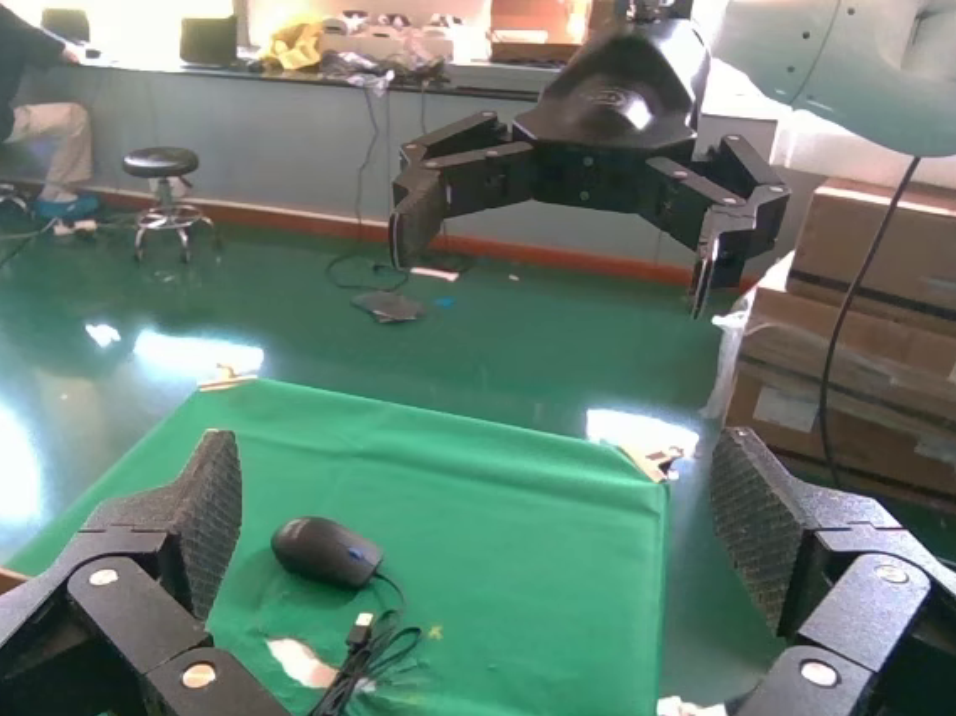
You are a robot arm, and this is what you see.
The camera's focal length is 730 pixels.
Prompt: Does the width of the black mouse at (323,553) exceed 10 cm? Answer yes or no.
Response: no

Prompt: Camera stays still; the black mouse moves. Right or left to be horizontally centred?
Response: right

